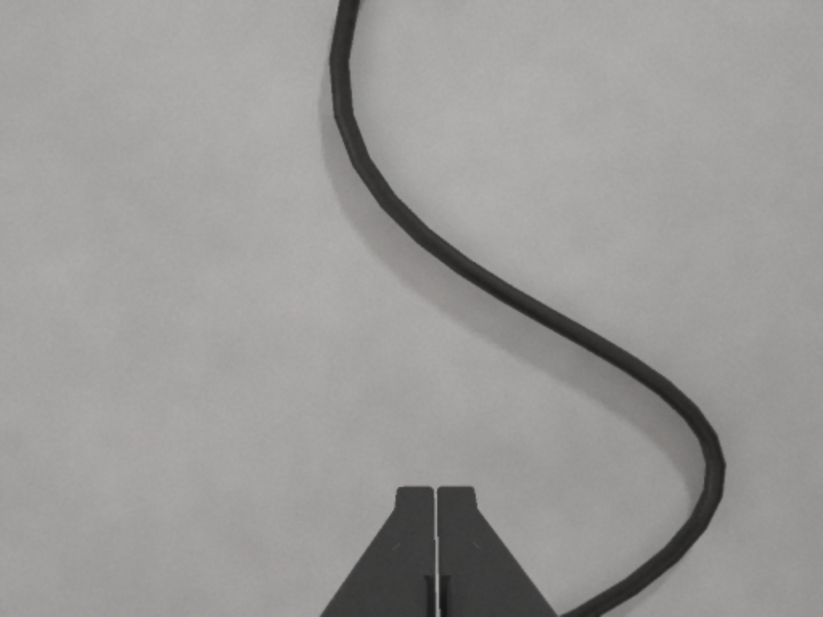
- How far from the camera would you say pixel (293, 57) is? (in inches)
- ~6.7 in
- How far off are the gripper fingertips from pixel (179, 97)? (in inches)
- ~5.1 in
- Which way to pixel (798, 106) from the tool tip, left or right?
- right
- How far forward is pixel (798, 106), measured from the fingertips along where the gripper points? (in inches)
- ~0.8 in
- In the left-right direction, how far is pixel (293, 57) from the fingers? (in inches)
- left by 1.5 in
